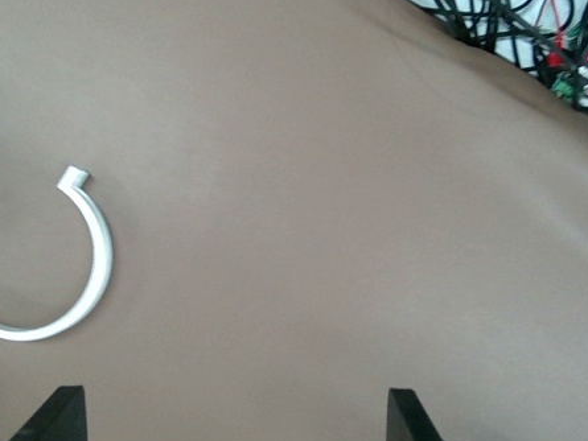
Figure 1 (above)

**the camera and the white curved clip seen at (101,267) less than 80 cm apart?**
Yep

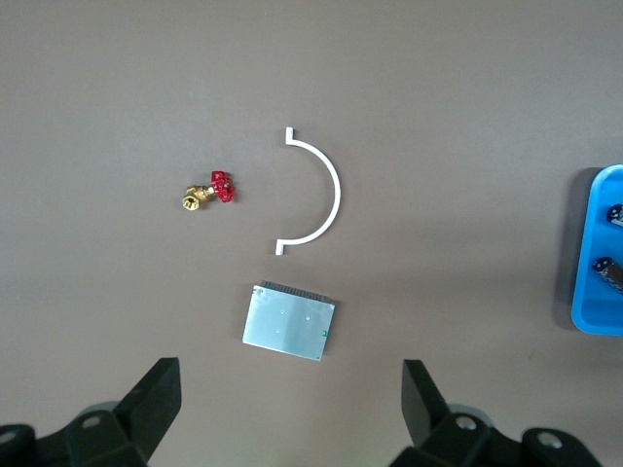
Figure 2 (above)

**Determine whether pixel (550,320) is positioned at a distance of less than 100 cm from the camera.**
Yep

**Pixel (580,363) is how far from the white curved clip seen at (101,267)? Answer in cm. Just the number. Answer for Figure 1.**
48.1

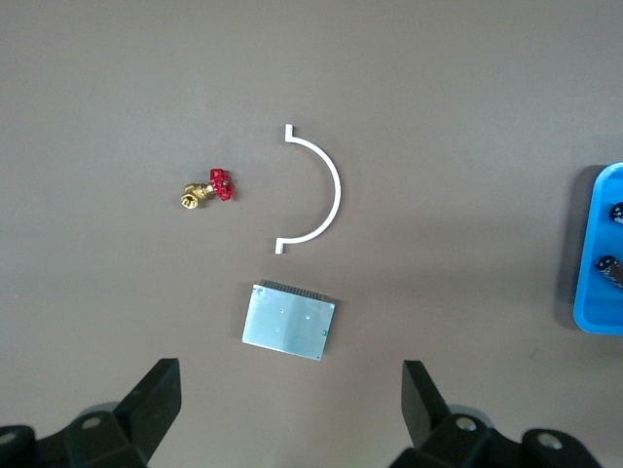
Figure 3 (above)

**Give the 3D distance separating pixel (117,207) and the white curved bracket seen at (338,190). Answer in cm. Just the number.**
36.1

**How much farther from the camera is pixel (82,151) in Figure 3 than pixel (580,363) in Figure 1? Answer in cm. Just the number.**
8.0

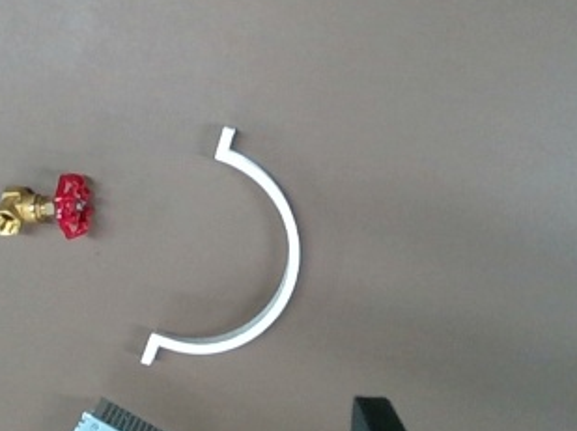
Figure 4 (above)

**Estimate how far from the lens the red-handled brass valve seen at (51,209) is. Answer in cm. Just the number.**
55.3

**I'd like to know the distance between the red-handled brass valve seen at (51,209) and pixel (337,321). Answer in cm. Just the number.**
24.4

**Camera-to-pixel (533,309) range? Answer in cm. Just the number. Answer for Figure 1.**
52.0

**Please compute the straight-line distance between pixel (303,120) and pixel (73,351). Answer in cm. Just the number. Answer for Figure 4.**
26.8

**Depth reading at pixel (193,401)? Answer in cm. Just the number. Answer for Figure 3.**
66.2

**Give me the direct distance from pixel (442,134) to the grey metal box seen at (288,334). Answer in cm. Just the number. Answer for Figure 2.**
39.4

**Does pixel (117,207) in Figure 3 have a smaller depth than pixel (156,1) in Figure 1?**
Nope

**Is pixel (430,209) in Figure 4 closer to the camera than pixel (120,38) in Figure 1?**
Nope

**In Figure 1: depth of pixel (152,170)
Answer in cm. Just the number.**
50.6

